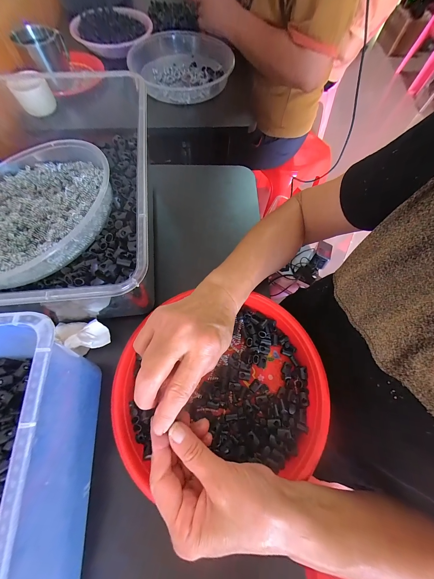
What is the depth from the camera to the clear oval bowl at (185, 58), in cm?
48.8
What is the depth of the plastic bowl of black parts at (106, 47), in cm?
51.1
